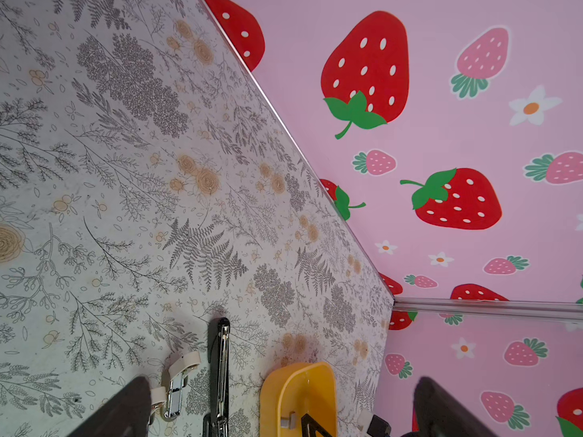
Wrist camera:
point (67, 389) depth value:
11 inches
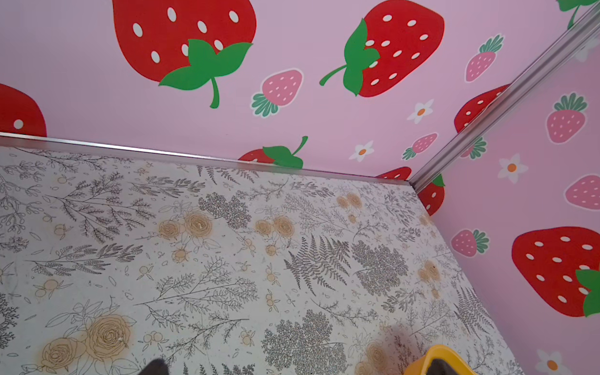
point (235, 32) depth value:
17 inches
